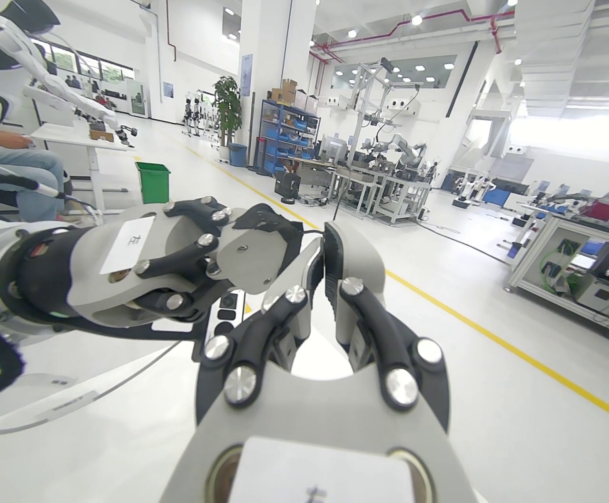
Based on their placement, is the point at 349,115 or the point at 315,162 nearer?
the point at 315,162

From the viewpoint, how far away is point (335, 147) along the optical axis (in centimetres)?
431.7

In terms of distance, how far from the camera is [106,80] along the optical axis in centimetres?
505.0

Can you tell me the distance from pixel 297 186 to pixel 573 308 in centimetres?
386.7

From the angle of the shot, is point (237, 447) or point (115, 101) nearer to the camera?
point (237, 447)

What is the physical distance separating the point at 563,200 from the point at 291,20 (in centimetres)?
595.5

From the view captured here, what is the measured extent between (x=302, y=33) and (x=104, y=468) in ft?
21.293

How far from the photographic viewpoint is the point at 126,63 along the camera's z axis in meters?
5.218

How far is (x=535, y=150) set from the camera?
218.58 inches

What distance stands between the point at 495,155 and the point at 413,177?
387.3 cm

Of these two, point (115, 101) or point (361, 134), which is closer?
point (361, 134)

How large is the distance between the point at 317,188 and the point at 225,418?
494.8 cm

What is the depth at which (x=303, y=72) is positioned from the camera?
500.3 centimetres

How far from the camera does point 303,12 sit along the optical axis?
453.7 centimetres

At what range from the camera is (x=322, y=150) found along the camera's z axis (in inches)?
165.50

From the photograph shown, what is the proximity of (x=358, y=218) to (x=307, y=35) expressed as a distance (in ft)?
14.402

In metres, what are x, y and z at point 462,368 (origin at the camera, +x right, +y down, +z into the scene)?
(0.889, 0.845, 1.348)

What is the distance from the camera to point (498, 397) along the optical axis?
1.217 m

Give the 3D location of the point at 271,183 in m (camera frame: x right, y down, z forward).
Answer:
(-1.129, -1.157, 4.704)

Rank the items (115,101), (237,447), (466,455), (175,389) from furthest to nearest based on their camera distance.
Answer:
(115,101) > (466,455) > (175,389) > (237,447)

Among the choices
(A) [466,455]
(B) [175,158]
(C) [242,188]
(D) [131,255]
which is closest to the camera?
(D) [131,255]

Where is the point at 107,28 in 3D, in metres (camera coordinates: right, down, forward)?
(-4.954, -4.753, 4.830)

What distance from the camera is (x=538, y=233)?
7.658ft
